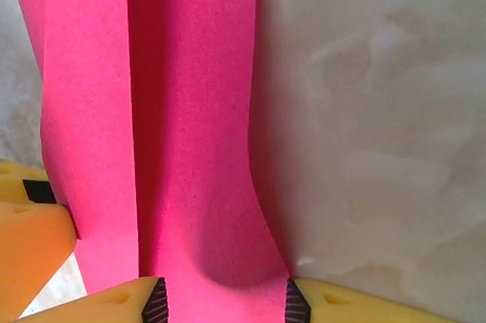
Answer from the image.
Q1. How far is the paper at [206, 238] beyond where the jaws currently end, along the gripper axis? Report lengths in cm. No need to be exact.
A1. 1 cm

